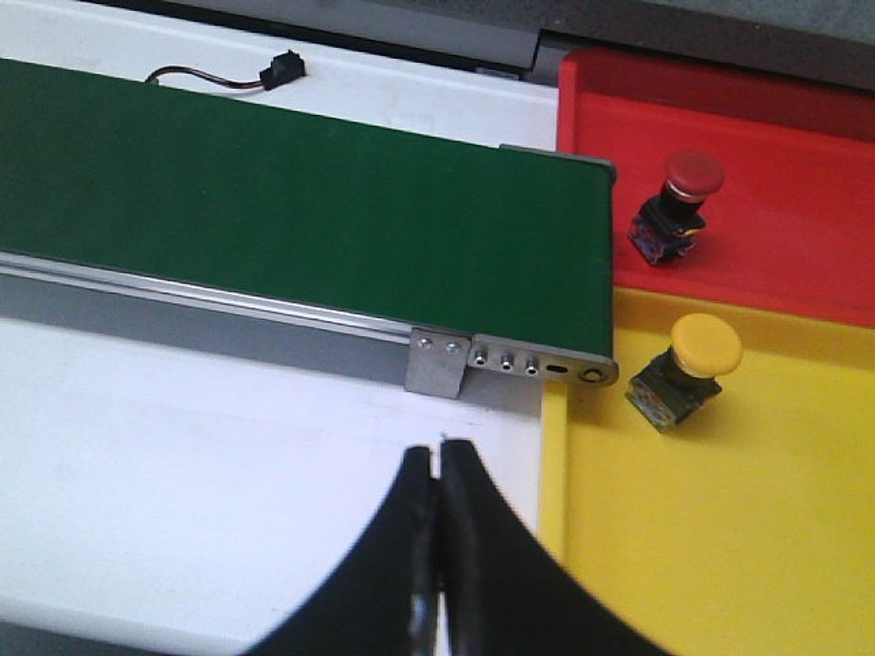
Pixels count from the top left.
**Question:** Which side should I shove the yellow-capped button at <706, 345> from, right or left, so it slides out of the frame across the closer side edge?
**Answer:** left

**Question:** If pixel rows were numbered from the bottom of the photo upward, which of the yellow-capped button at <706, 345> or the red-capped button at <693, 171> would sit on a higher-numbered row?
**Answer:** the red-capped button

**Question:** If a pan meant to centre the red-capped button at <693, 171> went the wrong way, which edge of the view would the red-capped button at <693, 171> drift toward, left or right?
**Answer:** right

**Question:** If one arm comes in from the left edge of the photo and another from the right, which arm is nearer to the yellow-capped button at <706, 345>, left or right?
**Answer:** right

